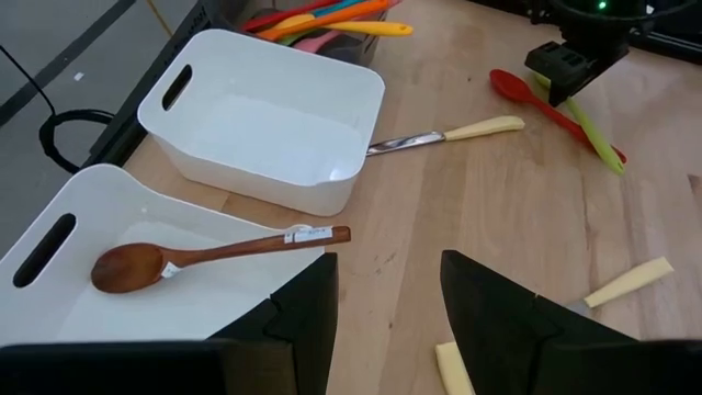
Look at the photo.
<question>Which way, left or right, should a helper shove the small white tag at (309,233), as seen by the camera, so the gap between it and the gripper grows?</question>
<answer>Left</answer>
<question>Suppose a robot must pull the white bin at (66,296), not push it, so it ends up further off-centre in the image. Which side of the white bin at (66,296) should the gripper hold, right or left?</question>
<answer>Left</answer>
